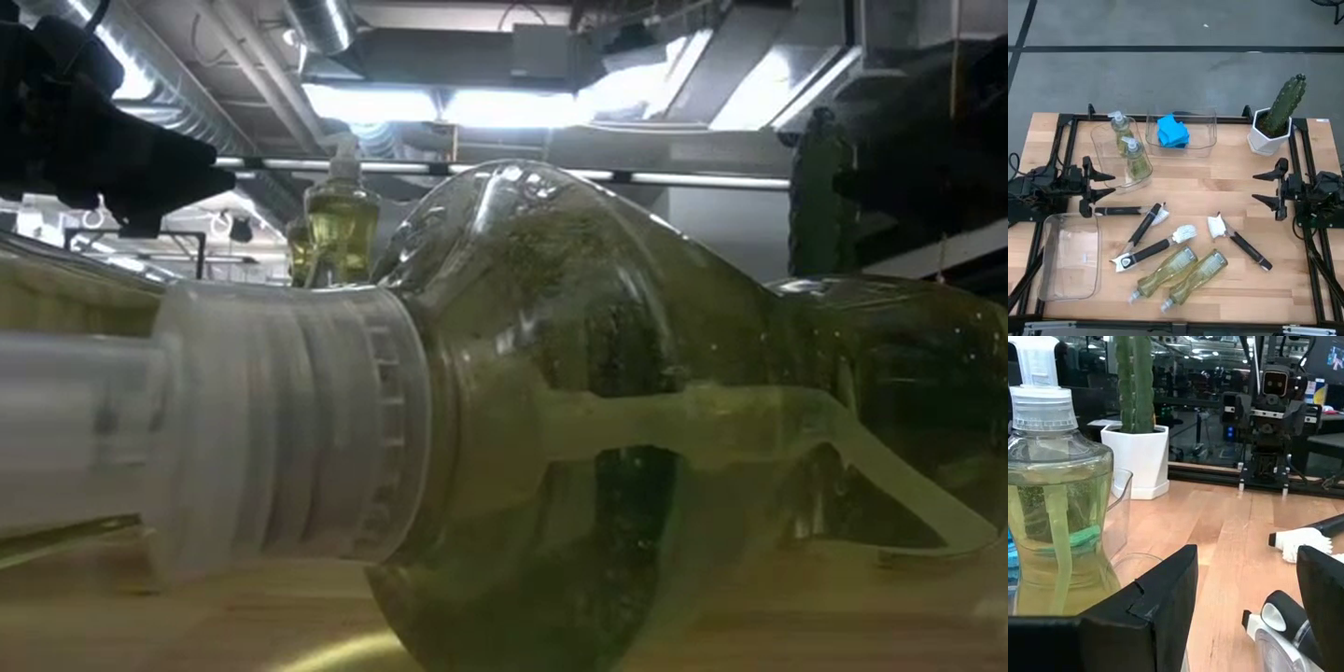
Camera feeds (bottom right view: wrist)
> how far is the hand from the standing bottles located at (x=1047, y=504) at the finger tips
Report lengths in cm.
10.1
